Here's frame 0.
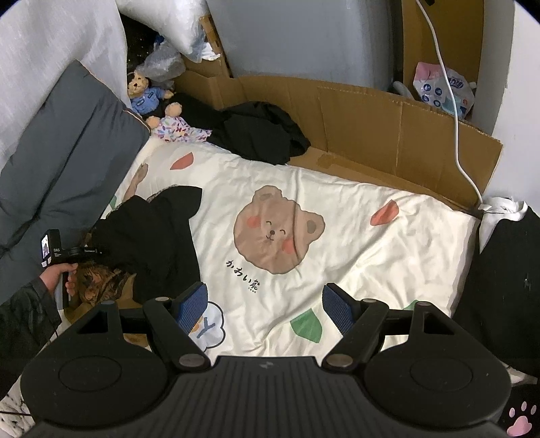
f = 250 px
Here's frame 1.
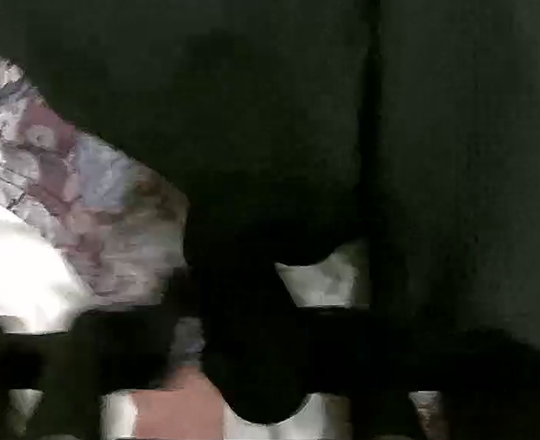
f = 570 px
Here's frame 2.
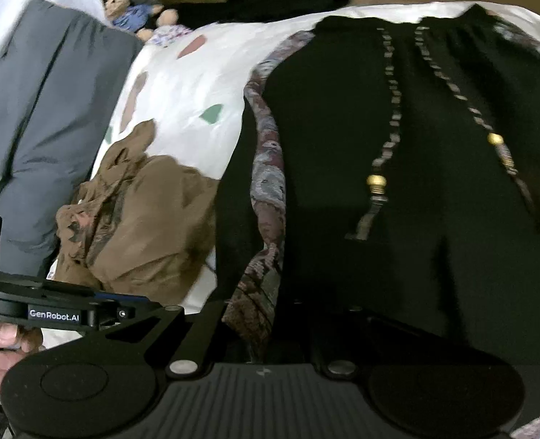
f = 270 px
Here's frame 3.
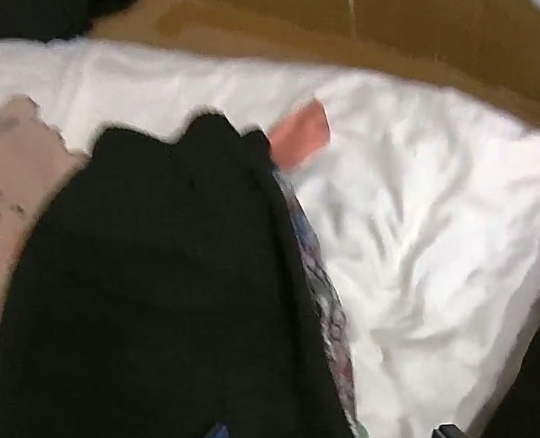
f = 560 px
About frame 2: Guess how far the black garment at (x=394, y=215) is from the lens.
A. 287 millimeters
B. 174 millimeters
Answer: B
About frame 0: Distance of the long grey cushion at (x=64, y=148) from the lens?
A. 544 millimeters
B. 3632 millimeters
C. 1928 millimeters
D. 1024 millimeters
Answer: A
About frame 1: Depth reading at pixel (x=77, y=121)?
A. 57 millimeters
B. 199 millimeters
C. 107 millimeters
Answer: B
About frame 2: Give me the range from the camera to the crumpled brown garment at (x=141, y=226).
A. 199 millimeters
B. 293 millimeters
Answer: B
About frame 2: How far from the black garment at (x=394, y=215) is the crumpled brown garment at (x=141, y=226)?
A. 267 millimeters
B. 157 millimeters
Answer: A
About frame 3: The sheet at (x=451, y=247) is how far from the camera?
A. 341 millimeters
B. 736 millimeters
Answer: A
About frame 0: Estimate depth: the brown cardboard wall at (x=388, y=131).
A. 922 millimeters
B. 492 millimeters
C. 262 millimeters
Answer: B
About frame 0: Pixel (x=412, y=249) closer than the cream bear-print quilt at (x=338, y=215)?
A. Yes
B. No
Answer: A
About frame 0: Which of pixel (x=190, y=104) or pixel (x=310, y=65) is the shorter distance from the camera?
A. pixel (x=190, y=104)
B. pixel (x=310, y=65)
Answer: B
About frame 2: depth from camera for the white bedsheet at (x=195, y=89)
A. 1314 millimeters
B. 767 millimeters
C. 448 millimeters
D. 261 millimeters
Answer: C
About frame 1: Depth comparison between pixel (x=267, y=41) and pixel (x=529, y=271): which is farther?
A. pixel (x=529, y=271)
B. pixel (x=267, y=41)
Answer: B
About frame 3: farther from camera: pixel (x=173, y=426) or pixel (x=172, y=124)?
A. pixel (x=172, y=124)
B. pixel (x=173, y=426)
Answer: A
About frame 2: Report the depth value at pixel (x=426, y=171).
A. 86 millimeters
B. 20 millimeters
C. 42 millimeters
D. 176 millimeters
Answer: D
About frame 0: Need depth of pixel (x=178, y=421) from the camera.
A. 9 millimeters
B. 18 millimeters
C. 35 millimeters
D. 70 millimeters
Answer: C
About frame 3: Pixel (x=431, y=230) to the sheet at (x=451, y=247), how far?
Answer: 18 millimeters
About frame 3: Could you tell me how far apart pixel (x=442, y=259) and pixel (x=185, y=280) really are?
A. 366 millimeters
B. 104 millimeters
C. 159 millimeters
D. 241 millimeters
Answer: C
